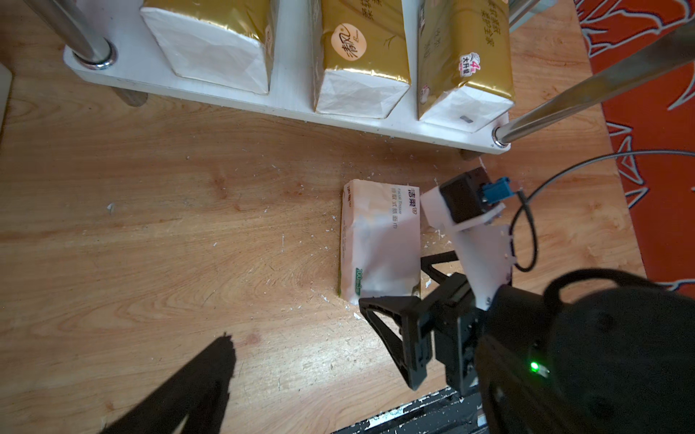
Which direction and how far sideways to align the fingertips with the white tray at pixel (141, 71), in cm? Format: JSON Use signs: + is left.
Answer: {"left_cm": 19}
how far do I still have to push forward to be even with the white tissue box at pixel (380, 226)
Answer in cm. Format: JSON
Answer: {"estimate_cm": 19}
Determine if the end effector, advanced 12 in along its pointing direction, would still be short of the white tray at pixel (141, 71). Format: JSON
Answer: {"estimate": false}
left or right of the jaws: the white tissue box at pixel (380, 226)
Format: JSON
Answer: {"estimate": "right"}
